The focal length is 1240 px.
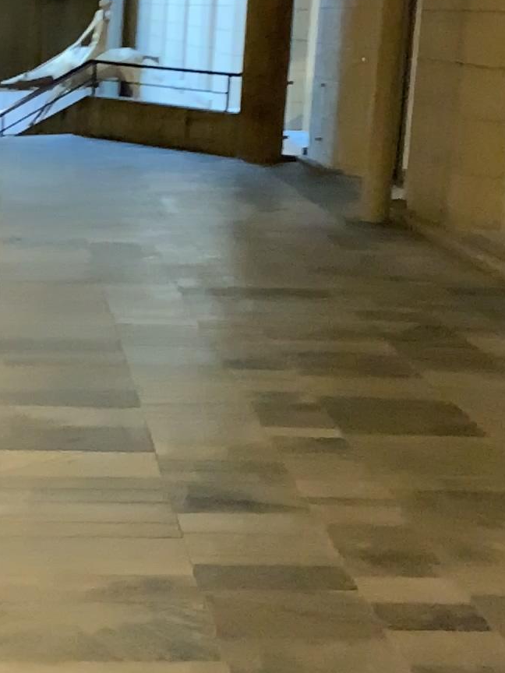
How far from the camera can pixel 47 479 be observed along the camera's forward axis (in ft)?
13.7

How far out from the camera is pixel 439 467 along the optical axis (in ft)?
15.1

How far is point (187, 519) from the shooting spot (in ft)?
13.0

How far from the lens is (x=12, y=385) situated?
5.01 meters

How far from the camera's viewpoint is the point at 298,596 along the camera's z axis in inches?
139

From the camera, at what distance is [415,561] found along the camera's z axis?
3.83 m
